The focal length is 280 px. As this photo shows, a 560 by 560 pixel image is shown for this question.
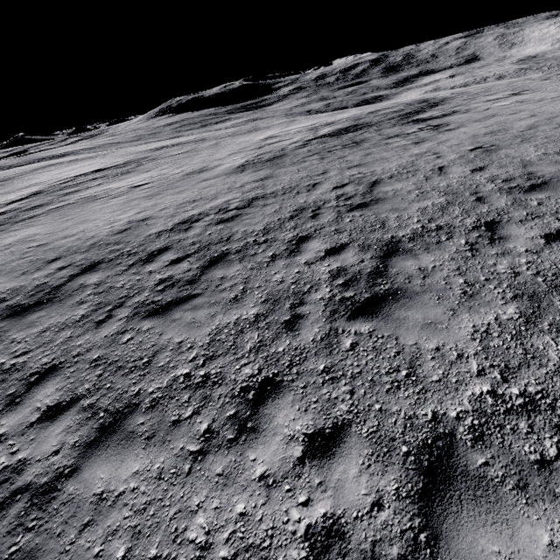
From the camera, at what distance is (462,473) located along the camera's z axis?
2.78m

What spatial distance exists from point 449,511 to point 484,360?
1.88 meters

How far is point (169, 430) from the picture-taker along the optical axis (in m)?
3.73

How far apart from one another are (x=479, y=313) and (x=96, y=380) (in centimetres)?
621

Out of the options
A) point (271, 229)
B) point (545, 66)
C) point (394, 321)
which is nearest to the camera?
point (394, 321)

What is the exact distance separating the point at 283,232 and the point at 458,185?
5.09 meters

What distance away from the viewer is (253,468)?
10.4 ft

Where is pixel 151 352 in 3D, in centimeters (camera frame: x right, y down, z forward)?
(-226, 127, 494)

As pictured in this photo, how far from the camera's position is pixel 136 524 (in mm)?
2961

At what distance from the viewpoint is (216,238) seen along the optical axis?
319 inches

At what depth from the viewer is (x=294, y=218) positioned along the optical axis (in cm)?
816

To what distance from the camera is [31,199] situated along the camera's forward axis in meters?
19.8

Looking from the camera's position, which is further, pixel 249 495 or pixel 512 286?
pixel 512 286

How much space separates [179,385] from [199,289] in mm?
2413

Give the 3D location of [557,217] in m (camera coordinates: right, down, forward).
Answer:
(5.72, -1.29, 5.77)

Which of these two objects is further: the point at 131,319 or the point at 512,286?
the point at 131,319

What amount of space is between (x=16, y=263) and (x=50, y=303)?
14.5 feet

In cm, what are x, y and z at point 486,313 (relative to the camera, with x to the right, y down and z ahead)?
(311, 51, 423)

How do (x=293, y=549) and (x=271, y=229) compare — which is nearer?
(x=293, y=549)

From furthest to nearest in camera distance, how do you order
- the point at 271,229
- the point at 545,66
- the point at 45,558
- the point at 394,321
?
the point at 545,66
the point at 271,229
the point at 394,321
the point at 45,558

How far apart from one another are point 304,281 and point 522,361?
352 centimetres

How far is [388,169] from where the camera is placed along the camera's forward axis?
33.2 ft

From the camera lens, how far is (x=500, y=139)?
10484mm
